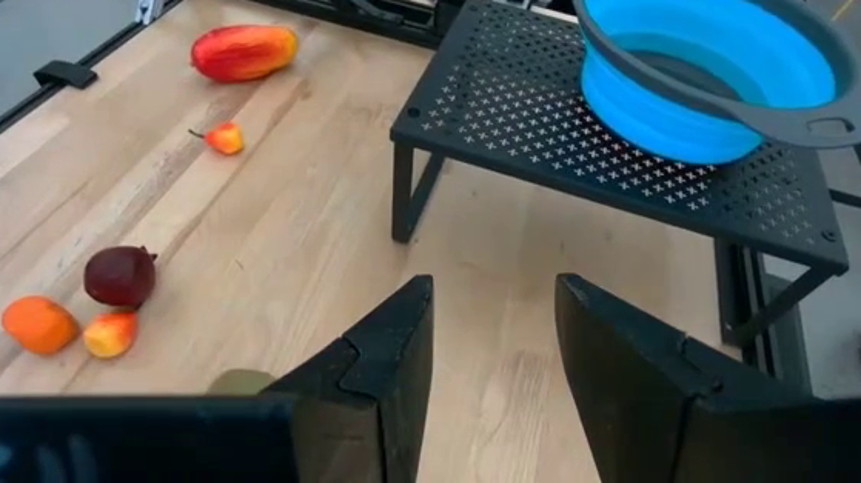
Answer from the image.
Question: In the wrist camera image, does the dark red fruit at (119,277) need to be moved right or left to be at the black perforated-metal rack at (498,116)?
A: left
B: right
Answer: B

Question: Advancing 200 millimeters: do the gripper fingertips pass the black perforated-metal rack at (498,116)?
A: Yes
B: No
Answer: B

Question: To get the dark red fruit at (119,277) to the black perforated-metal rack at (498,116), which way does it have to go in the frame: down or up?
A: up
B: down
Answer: A

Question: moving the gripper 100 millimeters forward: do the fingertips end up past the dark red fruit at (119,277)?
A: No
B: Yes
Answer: A

